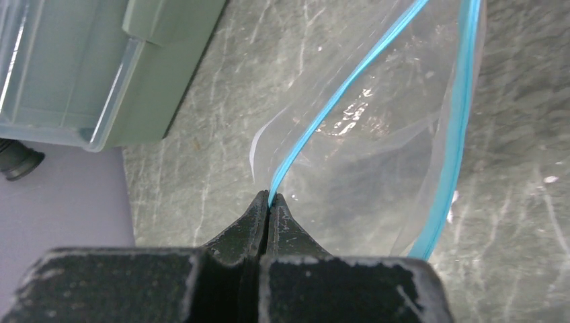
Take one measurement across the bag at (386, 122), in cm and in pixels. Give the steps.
Real size ≈ 20.9 cm
Edges: (281, 102), (464, 138)
Apparent size = √((464 - 281)² + (138 - 102)²) = 187 px
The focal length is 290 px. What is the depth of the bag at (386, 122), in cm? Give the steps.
Depth = focal length · real size / apparent size = 290 · 20.9 / 187 = 32.4 cm
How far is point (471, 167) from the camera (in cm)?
28.2
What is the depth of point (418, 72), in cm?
30.1
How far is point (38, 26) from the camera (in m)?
0.271
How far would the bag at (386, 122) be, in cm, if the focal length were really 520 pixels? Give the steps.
Depth = focal length · real size / apparent size = 520 · 20.9 / 187 = 58.1 cm
